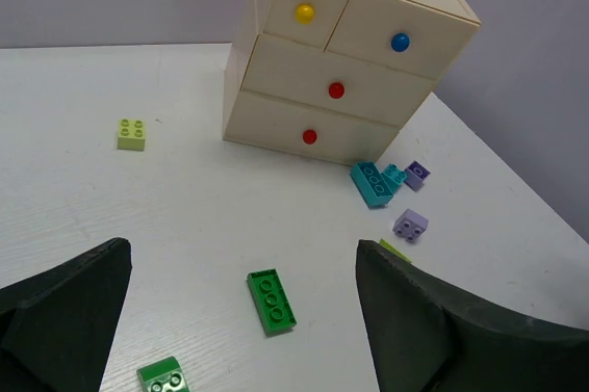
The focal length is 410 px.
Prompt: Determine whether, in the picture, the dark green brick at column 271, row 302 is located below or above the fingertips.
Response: below

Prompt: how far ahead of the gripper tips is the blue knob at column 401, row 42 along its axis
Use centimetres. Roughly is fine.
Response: 33 cm

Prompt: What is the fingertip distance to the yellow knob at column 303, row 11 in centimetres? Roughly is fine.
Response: 34 cm

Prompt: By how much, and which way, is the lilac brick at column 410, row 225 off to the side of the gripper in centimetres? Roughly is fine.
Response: right 20 cm

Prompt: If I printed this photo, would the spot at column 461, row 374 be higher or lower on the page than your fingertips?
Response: lower

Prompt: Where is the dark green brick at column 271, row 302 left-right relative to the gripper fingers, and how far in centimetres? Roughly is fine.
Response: right 2 cm

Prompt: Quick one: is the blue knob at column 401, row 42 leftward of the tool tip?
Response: no

